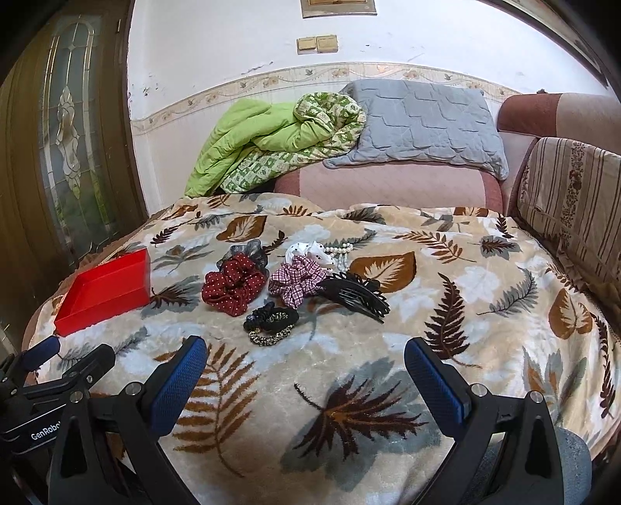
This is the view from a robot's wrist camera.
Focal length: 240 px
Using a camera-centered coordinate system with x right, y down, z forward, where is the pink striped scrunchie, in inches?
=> (-0.6, 0.6, 14.5)
